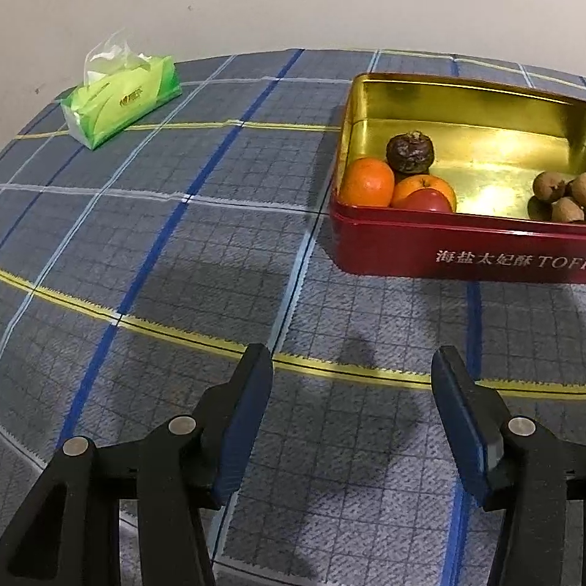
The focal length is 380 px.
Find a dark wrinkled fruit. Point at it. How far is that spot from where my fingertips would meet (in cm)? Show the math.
Where the fingertips would meet: at (349, 353), depth ~ 13.1 cm
Dark wrinkled fruit: at (410, 154), depth ~ 27.0 cm
Ahead = object depth - fingertip depth = 27.0 - 13.1 = 13.9 cm
Right of the fingertips ~ 4.5 cm
Down from the fingertips ~ -11.0 cm
Straight-line distance = sqrt(ahead**2 + right**2 + down**2) = sqrt(13.9**2 + 4.5**2 + (-11.0)**2) = 18.3 cm
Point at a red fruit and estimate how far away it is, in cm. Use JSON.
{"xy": [424, 198], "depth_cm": 19.5}
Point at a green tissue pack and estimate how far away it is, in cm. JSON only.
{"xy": [122, 87], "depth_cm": 33.2}
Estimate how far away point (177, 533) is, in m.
0.045
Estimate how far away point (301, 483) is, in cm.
14.8
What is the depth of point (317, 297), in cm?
21.4
